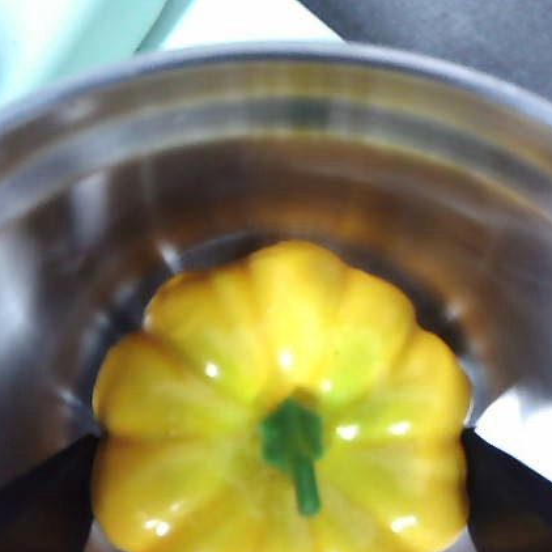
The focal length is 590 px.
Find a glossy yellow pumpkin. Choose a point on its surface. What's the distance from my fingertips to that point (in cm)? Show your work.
Where the fingertips would meet: pixel (282, 452), depth ≈ 12.3 cm
Glossy yellow pumpkin: pixel (283, 428), depth ≈ 9.6 cm
Forward = object depth - fingertip depth = 9.6 - 12.3 = -2.7 cm
Right of the fingertips ≈ 0.0 cm
Down from the fingertips ≈ -1.0 cm
Straight-line distance = √(forward² + right² + down²) = √((-2.7)² + 0.0² + (-1.0)²) = 2.9 cm
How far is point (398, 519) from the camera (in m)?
0.098
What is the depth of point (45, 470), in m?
0.104
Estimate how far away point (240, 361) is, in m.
0.100
